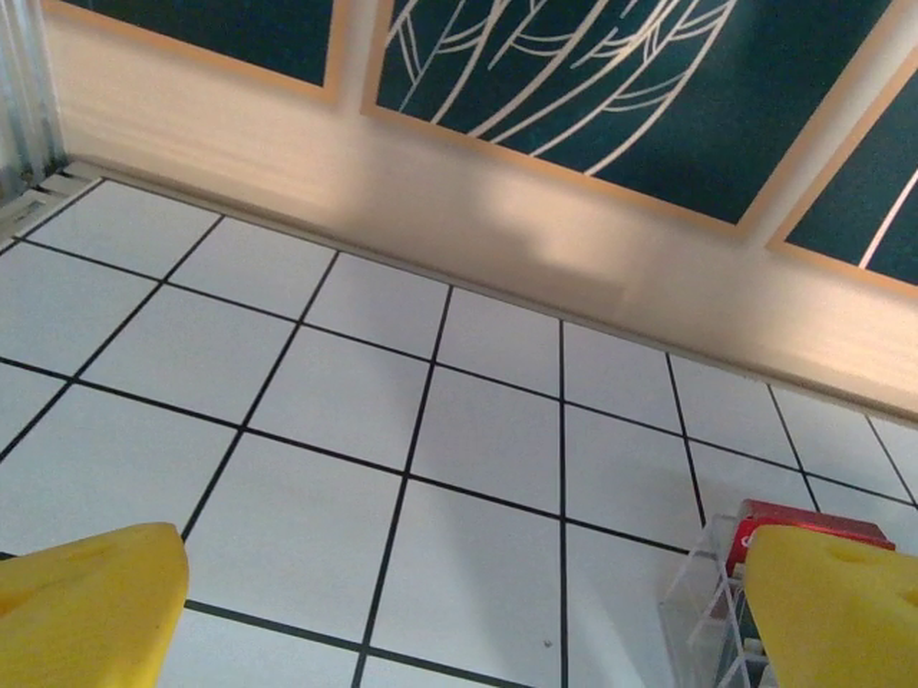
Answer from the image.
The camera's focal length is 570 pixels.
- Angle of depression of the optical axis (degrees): 41
